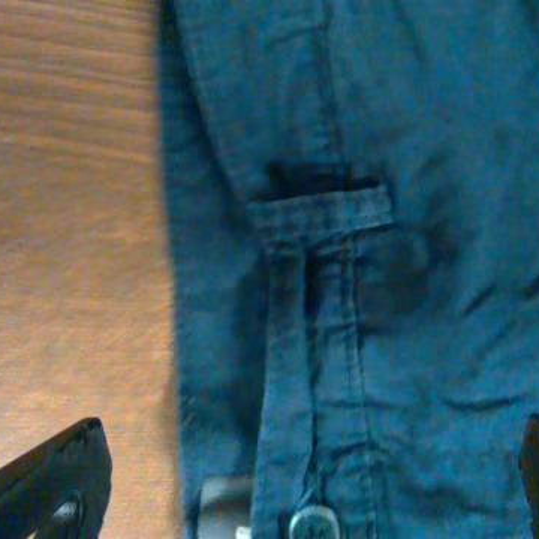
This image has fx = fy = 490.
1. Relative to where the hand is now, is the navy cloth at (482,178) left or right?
Right
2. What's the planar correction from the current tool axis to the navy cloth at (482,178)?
Right: 2.3 in and up: 1.0 in
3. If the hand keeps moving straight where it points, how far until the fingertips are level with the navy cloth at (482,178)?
3.7 in
